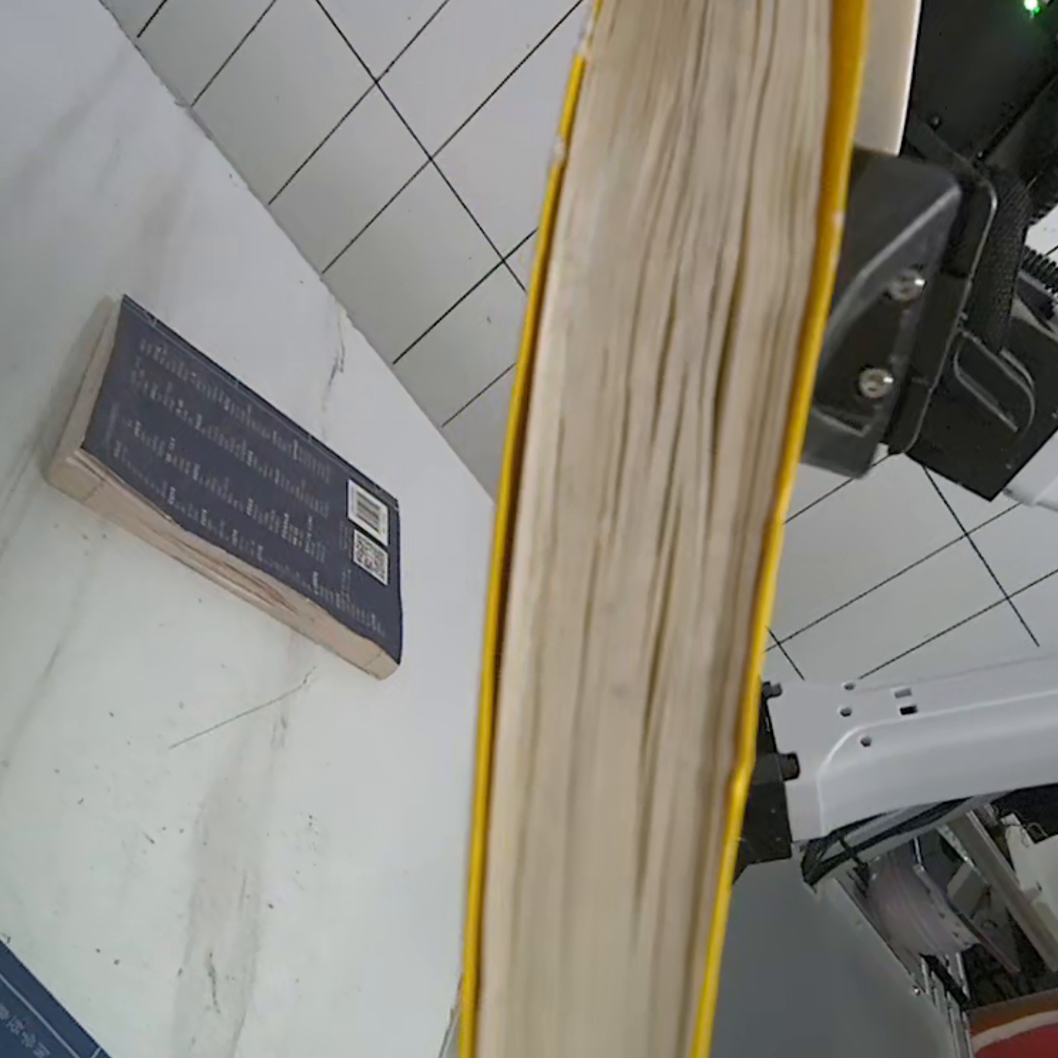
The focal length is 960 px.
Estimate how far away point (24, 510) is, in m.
0.384
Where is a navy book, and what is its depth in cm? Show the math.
Position in the image: (185, 457)
Edge pixels: (80, 384), (400, 581)
Apparent size = √((400 − 80)² + (581 − 384)²) = 376 px
True size ≈ 18.7 cm
Distance = focal length × true size ÷ apparent size = 960 × 18.7 ÷ 376 = 47.7 cm
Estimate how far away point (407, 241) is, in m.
0.729
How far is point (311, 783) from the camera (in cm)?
43.8
